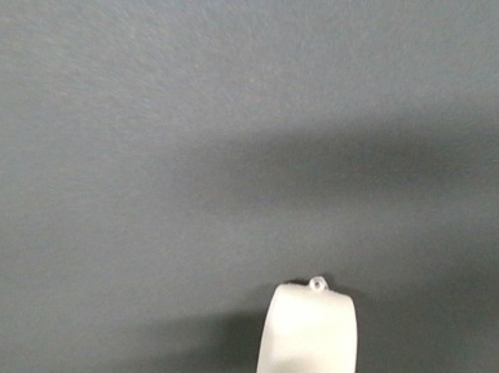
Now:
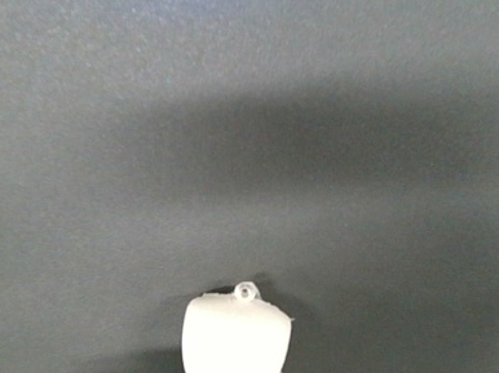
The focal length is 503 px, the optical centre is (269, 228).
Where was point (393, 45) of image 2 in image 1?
[432, 98]
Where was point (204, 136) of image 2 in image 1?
[291, 164]
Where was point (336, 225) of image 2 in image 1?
[388, 231]
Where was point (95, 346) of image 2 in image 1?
[202, 322]
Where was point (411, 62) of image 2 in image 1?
[446, 110]
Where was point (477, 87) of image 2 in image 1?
[496, 127]
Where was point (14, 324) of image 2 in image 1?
[144, 304]
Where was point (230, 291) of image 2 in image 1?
[305, 283]
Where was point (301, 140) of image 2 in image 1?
[363, 167]
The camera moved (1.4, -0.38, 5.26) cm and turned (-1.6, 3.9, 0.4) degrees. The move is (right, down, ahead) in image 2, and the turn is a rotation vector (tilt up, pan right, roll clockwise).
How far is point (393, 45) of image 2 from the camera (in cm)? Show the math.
Same point in image 1: (432, 98)
Lens distortion: small
Corrected for the turn = (432, 98) rotated by (1.6, -3.9, -0.4) degrees = (395, 85)
Parallax in y = 85 - 45 = 40 px
Pixels from centre = 85 - 228 = -143 px
Depth = (focal length · move down - pixels from centre · move ahead) / parallax = (503 · (-0.38) - (-143) · 5.26) / 40 = (-191.14 - (-752.18)) / 40 = 561.04 / 40 = 14.0 cm
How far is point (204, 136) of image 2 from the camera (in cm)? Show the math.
Same point in image 1: (291, 164)
Lens distortion: small
Corrected for the turn = (291, 164) rotated by (1.6, -3.9, -0.4) degrees = (256, 150)
Parallax in x = 256 - 204 = 52 px
Pixels from centre = 256 - 269 = -13 px
Depth = (focal length · move right - pixels from centre · move ahead) / parallax = (503 · 1.4 - (-13) · 5.26) / 52 = (704.2 - (-68.38)) / 52 = 772.58 / 52 = 14.9 cm
